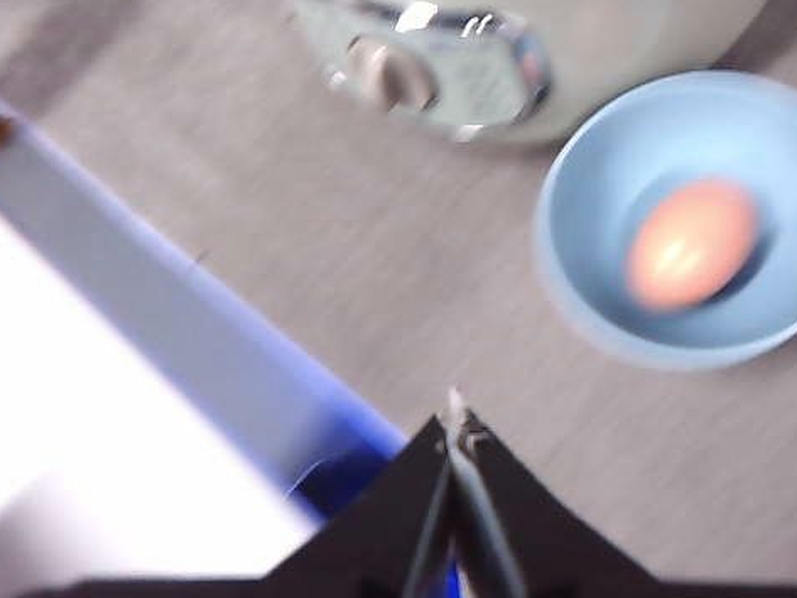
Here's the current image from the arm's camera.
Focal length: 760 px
Prompt: Splitting the image down the middle, would the right piece hold more or less of the steamer than the left piece?
Response: more

Prompt: To push the steamer aside, should the gripper travel along the right or left part of the frame?
Response: right

